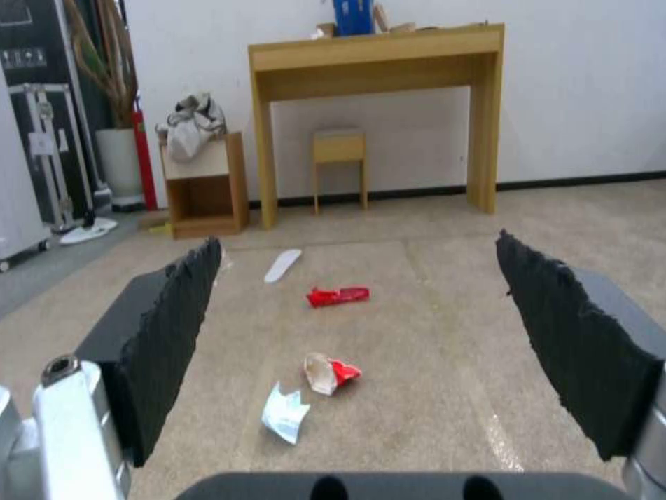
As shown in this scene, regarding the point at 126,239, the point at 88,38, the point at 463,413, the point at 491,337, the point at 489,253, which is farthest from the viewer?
the point at 88,38

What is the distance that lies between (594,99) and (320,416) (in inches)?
98.87

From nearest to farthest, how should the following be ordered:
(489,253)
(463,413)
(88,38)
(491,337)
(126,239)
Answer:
(463,413)
(491,337)
(489,253)
(126,239)
(88,38)

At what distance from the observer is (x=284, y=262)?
5.177 feet

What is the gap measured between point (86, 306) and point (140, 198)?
148.2cm

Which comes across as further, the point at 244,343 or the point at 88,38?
the point at 88,38

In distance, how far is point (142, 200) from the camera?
106.47 inches

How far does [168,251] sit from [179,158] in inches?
15.22

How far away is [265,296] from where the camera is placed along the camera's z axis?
53.15 inches

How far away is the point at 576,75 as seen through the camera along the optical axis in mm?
2232

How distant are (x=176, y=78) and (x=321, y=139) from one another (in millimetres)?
1099

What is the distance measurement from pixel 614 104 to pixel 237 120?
8.364 feet

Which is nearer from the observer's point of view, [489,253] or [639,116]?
[489,253]

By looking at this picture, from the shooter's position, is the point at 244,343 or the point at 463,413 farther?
the point at 244,343

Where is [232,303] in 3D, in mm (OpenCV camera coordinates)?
(-392, 155, 1325)

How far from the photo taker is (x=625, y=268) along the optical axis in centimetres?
132.3

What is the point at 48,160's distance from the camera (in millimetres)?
2220

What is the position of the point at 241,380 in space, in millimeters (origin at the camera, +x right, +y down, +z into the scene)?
(-251, 270, 940)

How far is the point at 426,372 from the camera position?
90.8 cm

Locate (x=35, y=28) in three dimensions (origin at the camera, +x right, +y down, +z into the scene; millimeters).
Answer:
(-2227, -1242, 2555)

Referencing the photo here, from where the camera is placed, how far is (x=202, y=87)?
2.362 metres

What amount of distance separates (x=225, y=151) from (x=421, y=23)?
1.400 meters

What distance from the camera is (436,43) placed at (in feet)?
6.133
